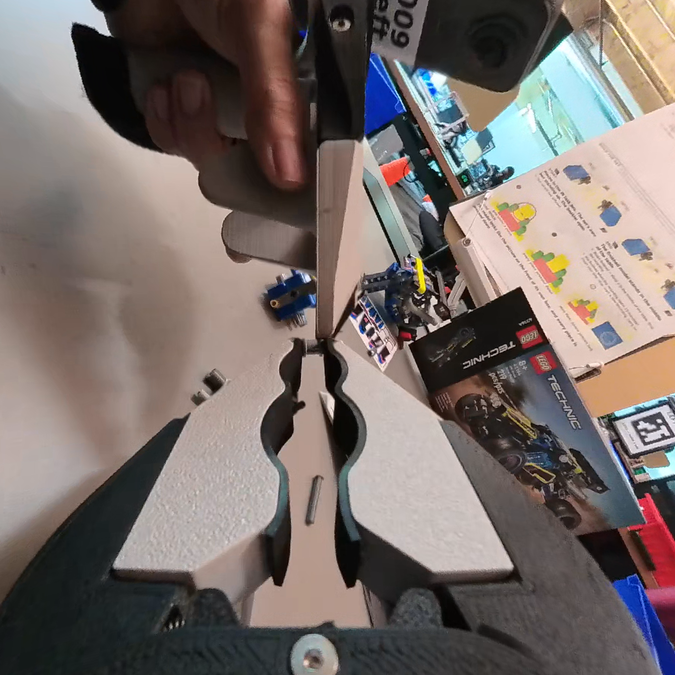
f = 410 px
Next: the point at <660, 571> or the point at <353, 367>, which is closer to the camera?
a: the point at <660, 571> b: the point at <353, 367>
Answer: b
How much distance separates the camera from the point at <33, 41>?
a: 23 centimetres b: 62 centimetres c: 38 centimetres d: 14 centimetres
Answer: a
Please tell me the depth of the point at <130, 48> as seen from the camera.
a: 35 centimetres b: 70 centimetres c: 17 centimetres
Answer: c
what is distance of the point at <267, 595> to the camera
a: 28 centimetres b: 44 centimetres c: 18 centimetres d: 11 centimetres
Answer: c
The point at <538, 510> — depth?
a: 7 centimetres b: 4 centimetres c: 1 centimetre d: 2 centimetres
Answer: a
